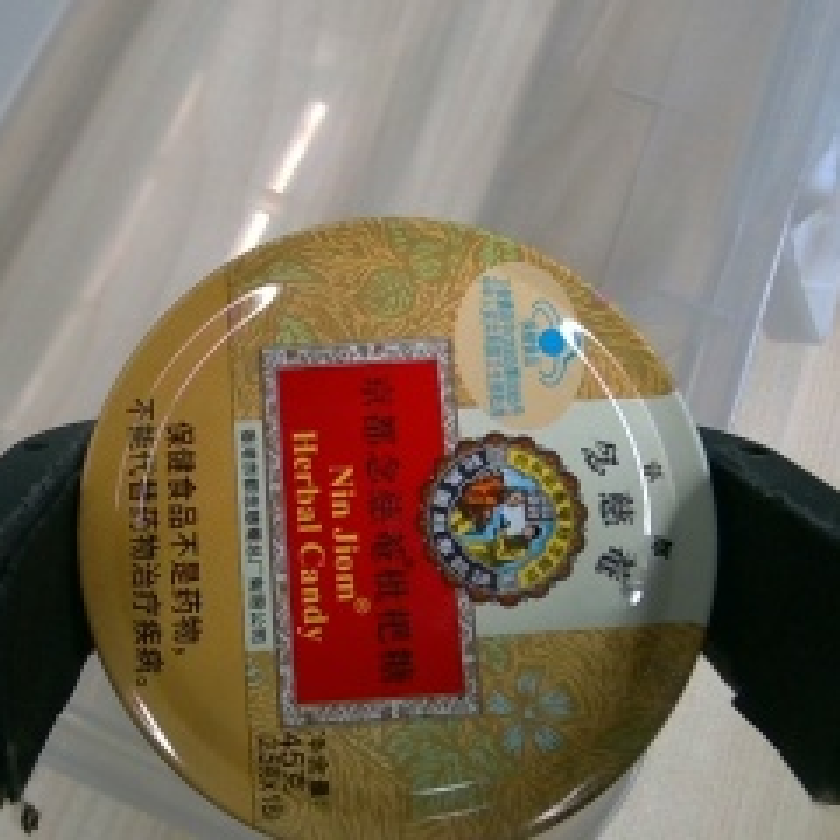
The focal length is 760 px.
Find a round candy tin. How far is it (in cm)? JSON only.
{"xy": [400, 526], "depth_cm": 7.6}
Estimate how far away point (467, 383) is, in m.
0.077
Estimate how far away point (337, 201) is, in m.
0.241
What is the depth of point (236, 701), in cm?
7.5
